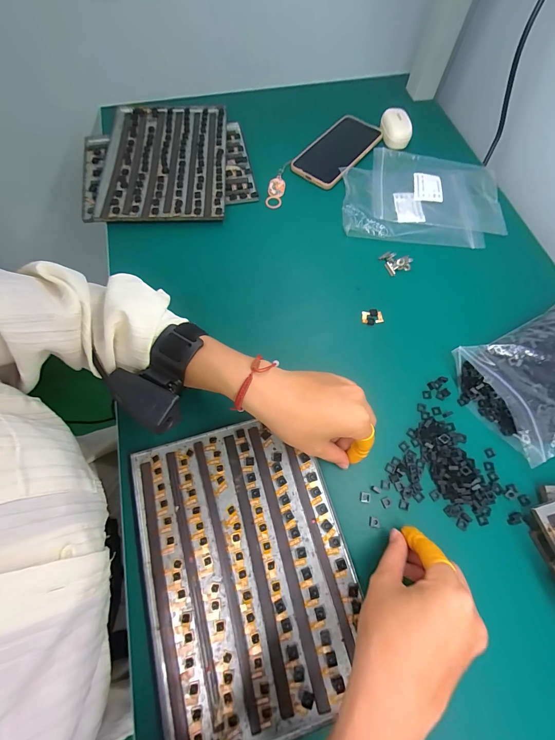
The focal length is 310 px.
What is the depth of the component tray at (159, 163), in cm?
47.8
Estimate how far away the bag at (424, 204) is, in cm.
46.6
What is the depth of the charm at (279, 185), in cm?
46.2
